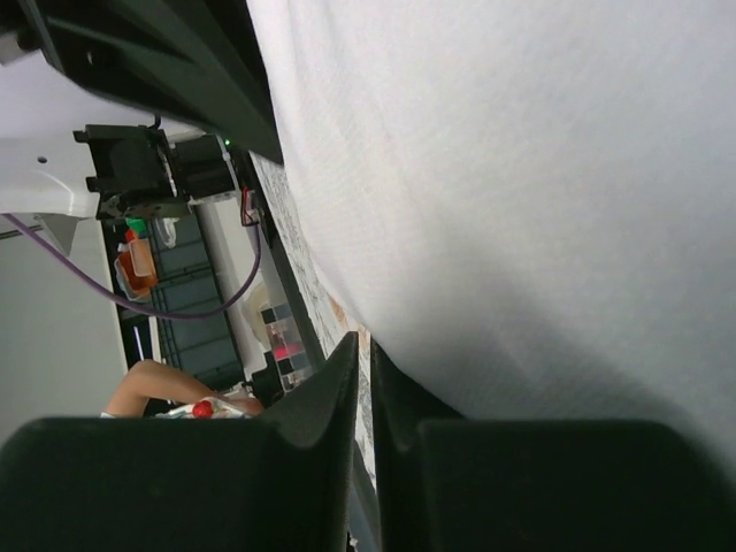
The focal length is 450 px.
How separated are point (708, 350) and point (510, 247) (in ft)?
0.107

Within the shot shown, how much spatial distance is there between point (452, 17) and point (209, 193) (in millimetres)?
435

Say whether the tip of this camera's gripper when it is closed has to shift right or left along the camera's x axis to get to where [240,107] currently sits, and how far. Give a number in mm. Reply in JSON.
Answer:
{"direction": "left", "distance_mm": 38}

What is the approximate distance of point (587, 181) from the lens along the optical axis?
0.178 ft

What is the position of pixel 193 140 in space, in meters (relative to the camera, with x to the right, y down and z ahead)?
(-0.174, -0.139, 0.447)

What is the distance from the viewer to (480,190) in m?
0.075

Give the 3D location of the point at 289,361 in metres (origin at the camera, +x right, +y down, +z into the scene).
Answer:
(-0.149, 0.151, 0.849)

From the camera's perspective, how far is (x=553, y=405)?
7.5 cm

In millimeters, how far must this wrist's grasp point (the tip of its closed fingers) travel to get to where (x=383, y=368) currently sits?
42

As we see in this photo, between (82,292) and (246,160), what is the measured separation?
2.597 m

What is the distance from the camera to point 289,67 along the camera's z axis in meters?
0.121

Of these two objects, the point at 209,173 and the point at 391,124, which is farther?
the point at 209,173

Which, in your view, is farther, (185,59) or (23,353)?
(23,353)

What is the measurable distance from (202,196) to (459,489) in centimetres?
47.5

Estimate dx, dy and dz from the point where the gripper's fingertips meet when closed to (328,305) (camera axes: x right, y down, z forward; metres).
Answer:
(-0.021, -0.005, 0.108)

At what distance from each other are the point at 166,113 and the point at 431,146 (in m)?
0.112

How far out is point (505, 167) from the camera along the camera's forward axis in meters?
0.068

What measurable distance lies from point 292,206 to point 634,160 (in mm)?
232

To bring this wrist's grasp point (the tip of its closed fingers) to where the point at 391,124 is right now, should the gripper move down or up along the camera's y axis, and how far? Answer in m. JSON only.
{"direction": "up", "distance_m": 0.051}

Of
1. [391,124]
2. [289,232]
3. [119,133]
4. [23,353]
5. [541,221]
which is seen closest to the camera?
[541,221]

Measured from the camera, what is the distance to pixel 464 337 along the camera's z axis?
0.098 m

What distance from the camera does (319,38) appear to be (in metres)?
0.102

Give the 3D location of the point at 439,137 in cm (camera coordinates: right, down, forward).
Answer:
(1.3, -2.5, 8.0)

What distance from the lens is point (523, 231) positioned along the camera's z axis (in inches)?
2.71

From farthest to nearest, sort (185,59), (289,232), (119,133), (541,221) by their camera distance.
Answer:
1. (119,133)
2. (289,232)
3. (185,59)
4. (541,221)

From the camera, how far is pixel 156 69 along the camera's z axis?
0.146m

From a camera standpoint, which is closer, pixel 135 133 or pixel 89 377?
pixel 135 133
